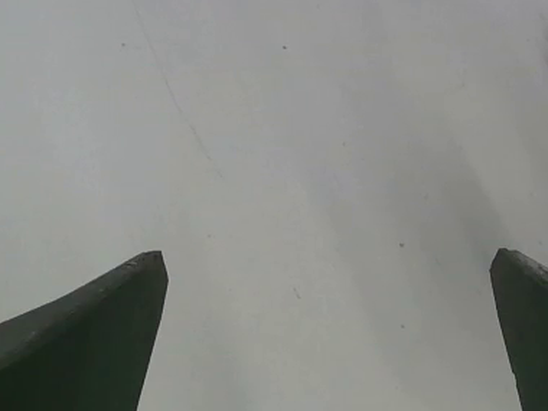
The picture puts the spot at pixel x=506, y=5 at a depth of 0.660m.
The spot at pixel x=437, y=81 is at a depth of 0.574m.
The real-world distance between the spot at pixel x=430, y=286 and the spot at pixel x=281, y=120 is approximately 0.194m.
The distance from the camera to the spot at pixel x=509, y=32 is 0.637m.
Weighing the spot at pixel x=254, y=208 against the spot at pixel x=538, y=28 for camera distance, the nearer is the spot at pixel x=254, y=208.
